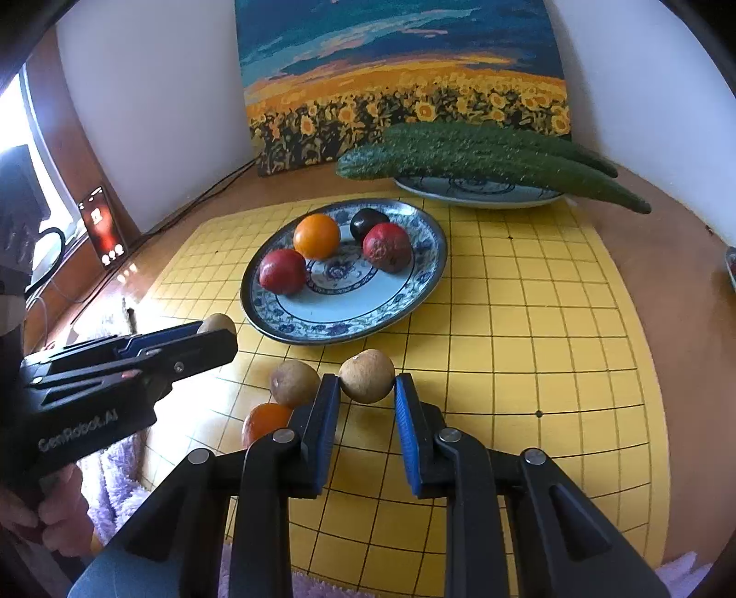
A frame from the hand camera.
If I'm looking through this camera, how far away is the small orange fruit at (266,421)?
roughly 11.1 cm
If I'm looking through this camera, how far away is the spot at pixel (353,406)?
roughly 13.8 cm
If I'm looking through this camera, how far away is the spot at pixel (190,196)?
roughly 45.3 cm
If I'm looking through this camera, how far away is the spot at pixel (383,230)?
roughly 17.1 cm
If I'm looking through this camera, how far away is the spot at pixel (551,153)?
roughly 20.8 cm
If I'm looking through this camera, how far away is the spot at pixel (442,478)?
roughly 6.4 cm
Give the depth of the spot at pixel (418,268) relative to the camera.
roughly 18.3 cm
